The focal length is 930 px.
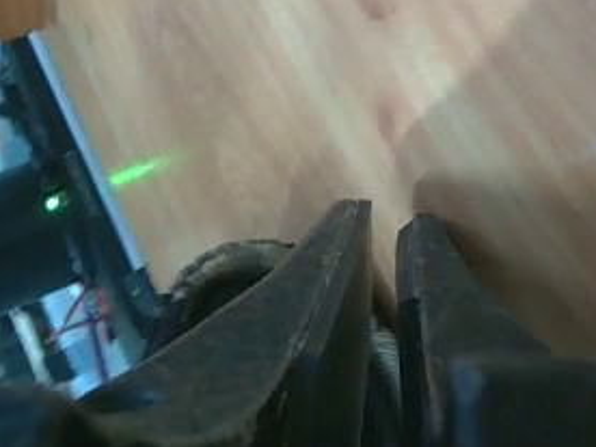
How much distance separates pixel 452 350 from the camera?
8.6 cm

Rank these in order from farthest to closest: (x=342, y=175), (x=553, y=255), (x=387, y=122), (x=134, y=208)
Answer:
(x=134, y=208)
(x=342, y=175)
(x=387, y=122)
(x=553, y=255)

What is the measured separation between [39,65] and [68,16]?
0.345 ft

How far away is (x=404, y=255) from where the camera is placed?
13.3 cm

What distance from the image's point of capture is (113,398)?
0.257 ft

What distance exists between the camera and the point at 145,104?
29.7 cm

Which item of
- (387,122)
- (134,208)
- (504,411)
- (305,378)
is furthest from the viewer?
(134,208)

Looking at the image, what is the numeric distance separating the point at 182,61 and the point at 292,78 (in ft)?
0.23

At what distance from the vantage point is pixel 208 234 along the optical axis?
28.7 centimetres

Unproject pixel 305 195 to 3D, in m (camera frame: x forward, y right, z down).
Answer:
(0.199, 0.002, -0.006)

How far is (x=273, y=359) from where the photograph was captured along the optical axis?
8.7 centimetres

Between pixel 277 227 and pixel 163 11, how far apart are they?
66 mm

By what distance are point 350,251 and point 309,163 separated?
0.07 metres

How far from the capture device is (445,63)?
0.419 feet

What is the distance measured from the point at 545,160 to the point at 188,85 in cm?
14.6

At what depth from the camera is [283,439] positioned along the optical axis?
7.8cm

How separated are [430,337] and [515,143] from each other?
1.57 inches

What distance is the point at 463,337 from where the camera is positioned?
0.09m

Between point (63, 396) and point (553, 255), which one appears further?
point (553, 255)

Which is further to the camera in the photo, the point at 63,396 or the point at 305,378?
the point at 305,378

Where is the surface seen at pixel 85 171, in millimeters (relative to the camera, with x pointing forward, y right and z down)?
(443, -96, -25)

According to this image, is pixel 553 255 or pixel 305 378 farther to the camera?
pixel 553 255

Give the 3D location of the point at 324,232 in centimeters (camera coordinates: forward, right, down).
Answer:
(13.0, 0.4, 0.1)
